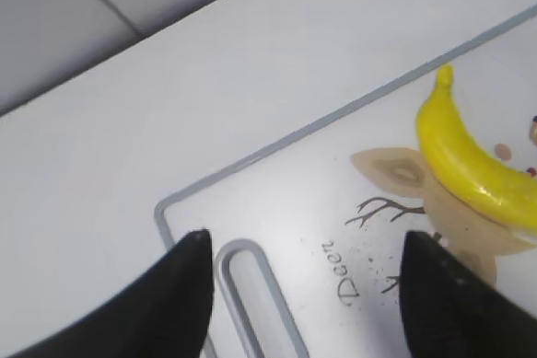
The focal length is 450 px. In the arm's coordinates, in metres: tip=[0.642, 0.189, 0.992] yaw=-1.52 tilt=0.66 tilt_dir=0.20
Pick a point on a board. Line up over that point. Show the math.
Board: pixel (304, 213)
Spot straight below the gripper: (333, 277)
Error right in the picture: about -0.022 m
Error up in the picture: about 0.046 m
Picture right, in the arm's axes = (cos(yaw), sin(yaw)) = (cos(-1.52), sin(-1.52)) = (0.051, -0.999)
Picture up, in the arm's axes = (-sin(yaw), cos(yaw)) = (0.999, 0.051)
Move = error right * picture right + error up * picture up = -0.022 * (0.051, -0.999) + 0.046 * (0.999, 0.051) = (0.045, 0.024) m
Target = tip + move = (0.642, 0.189) + (0.045, 0.024) = (0.687, 0.213) m
Length of the move = sqrt(0.045^2 + 0.024^2) = 0.051 m
Lined up before moving (within 0.02 m)? 0.051 >= 0.02, so no
